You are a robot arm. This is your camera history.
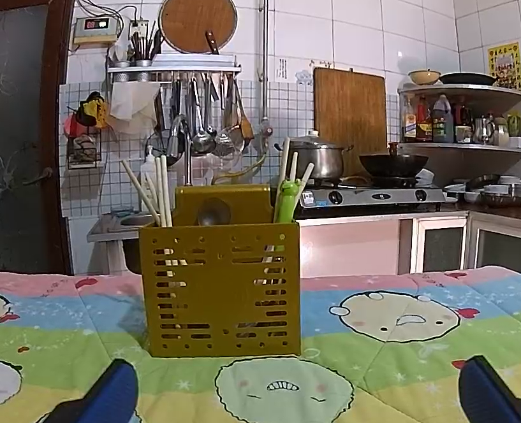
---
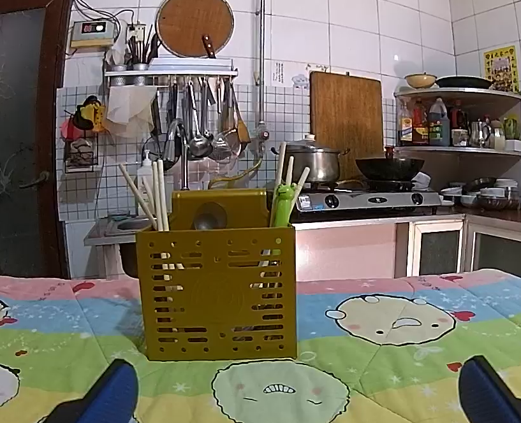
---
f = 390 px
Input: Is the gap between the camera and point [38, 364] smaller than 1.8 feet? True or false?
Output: True.
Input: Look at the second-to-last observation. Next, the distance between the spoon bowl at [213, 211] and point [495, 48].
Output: 7.5 feet.
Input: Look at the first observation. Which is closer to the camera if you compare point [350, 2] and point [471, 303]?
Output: Point [471, 303].
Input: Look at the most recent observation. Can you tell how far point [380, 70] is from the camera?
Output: 6.7 feet.
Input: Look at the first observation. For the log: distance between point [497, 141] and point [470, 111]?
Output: 0.9 feet.
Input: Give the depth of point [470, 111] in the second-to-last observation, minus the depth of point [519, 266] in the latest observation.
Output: 2.1 feet.
